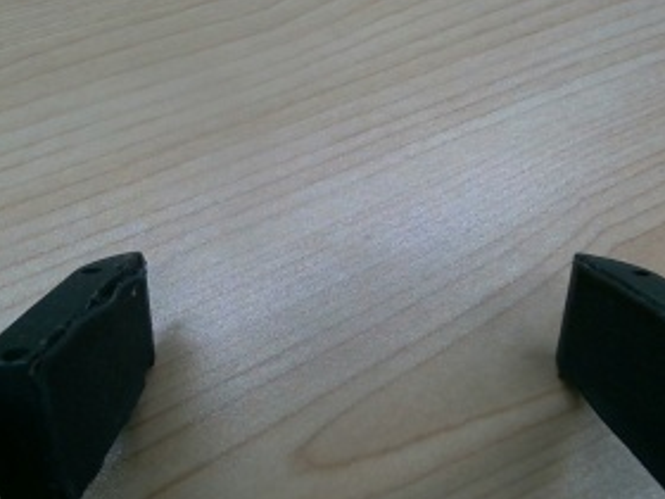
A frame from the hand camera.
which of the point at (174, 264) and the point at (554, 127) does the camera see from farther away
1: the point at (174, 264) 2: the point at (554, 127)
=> 2
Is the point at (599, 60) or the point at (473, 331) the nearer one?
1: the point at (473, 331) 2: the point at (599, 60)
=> 1
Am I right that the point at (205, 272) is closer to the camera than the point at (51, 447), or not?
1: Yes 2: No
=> 2
